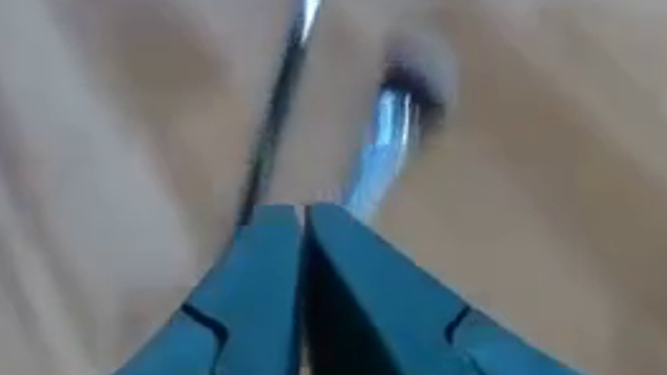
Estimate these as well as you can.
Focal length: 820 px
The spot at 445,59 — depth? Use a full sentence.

The spot at 445,59 lies at roughly 27.2 centimeters from the camera.

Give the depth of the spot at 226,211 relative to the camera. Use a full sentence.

The depth of the spot at 226,211 is 25.5 centimeters.

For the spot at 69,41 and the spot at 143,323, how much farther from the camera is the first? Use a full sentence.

The camera's distance to the spot at 69,41 is greater than its distance to the spot at 143,323 by 4.8 centimeters.

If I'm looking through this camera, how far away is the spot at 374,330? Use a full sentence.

The depth of the spot at 374,330 is 7.3 centimeters.

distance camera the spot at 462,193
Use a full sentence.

Looking through the camera, the spot at 462,193 is about 25.1 centimeters away.

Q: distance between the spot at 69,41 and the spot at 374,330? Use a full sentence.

Going straight from the spot at 69,41 to the spot at 374,330 covers 24.7 centimeters.

